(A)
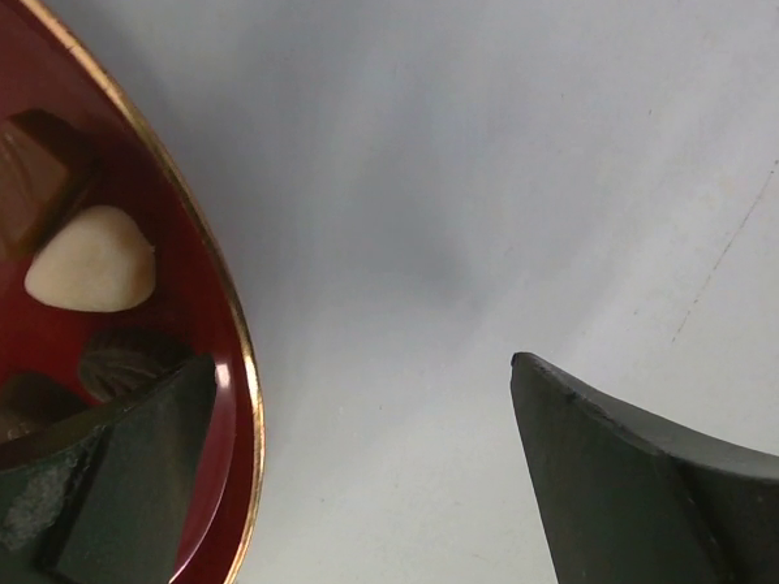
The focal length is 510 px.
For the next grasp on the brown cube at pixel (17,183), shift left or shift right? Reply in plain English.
Should be left.
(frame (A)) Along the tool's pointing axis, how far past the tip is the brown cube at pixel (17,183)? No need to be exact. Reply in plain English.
Something like 2 cm.
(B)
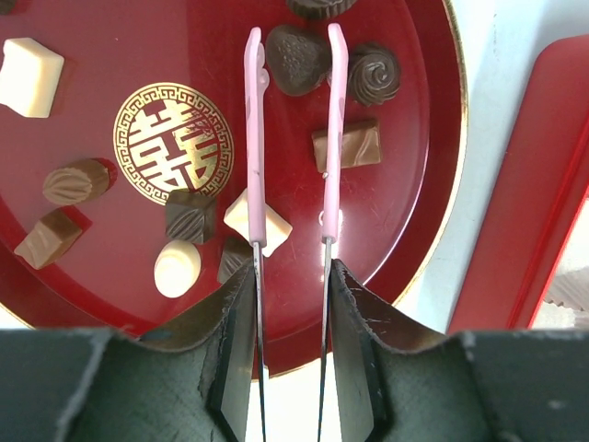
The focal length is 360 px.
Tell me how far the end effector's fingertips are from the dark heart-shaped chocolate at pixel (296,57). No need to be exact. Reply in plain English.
roughly 10 cm
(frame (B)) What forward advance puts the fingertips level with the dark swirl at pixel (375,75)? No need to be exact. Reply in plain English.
8 cm in the pointing direction.
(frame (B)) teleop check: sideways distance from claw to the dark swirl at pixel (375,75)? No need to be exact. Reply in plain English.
4 cm to the right to line up with the dark swirl at pixel (375,75).
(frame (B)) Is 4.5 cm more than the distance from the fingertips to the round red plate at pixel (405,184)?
no
